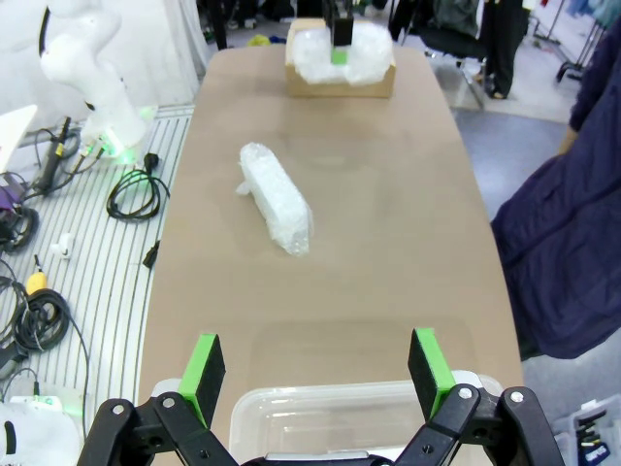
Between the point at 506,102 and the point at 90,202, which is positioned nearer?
the point at 90,202

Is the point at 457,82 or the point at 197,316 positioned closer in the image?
the point at 197,316

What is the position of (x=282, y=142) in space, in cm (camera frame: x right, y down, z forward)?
(-5.7, -19.9, 70.1)

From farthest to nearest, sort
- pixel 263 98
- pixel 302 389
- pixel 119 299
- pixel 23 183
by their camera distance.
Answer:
pixel 23 183, pixel 263 98, pixel 119 299, pixel 302 389

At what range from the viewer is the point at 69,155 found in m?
0.85

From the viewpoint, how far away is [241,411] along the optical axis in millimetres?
363

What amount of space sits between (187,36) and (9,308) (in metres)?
1.86

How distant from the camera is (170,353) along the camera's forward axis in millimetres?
494

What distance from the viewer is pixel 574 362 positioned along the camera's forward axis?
1310 mm

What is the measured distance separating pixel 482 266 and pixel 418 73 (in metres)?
0.56

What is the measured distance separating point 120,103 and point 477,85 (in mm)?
2468

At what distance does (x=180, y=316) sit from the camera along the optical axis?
1.721ft

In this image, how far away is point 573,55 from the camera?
2.71m

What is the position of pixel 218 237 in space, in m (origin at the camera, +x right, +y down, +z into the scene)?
(-0.158, -0.005, 0.595)

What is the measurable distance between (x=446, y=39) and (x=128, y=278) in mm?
2197

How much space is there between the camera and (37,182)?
2.579ft

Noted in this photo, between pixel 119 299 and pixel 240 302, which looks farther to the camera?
pixel 119 299

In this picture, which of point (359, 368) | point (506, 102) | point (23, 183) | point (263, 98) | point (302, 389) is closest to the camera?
point (302, 389)

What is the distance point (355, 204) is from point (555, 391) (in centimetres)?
144.5

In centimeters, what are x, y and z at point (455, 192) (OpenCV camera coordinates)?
(27.6, -9.1, 63.6)

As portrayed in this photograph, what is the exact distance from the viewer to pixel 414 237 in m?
0.59

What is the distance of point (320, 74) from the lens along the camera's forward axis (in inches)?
20.14

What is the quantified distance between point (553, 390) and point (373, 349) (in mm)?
1388
